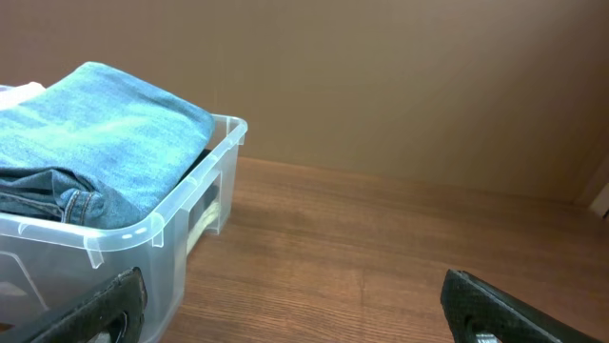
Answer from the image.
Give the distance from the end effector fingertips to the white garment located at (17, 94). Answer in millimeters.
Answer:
447 mm.
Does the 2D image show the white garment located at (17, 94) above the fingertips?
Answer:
Yep.
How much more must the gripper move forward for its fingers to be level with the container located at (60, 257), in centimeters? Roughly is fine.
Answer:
8 cm.
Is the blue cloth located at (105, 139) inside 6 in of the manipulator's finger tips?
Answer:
Nope.
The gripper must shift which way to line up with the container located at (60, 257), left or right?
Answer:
Left.
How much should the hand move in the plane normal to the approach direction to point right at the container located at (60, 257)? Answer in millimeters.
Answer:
Left: 158 mm, down: 63 mm.
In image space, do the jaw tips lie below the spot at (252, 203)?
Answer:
Yep.
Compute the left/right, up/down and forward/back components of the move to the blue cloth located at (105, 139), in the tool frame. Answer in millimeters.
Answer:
Left: 195 mm, down: 27 mm, forward: 214 mm.
